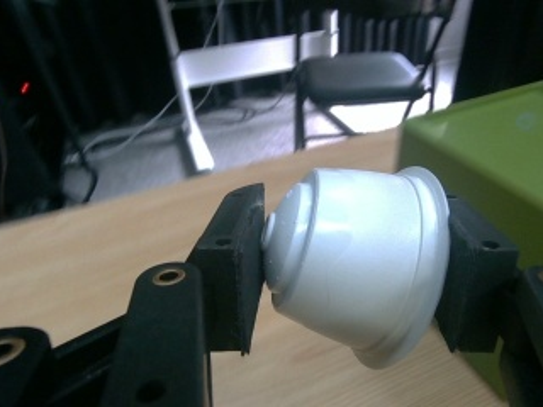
<question>So how far away from us is the surface at column 306, row 365 in this picture?</question>
<answer>23.5 cm</answer>
<question>Depth-wise, how much farther is the surface at column 179, row 68 than the surface at column 408, row 302?</question>
<answer>172.3 cm</answer>
<question>Distance, the surface at column 307, row 77 to the surface at column 119, row 158?</question>
<answer>104.0 cm</answer>
<question>Estimate the depth separation of the surface at column 77, row 75 relative to the surface at column 307, row 77.</question>
<answer>68.3 cm</answer>
<question>Estimate the camera's range to the surface at column 338, row 199.</question>
<answer>8.0 cm</answer>
<question>Estimate the distance from the camera to the surface at column 119, row 158.</question>
<answer>179.2 cm</answer>
<question>Next, the distance between the surface at column 77, row 75 and the surface at column 179, row 68.</question>
<answer>50.7 cm</answer>
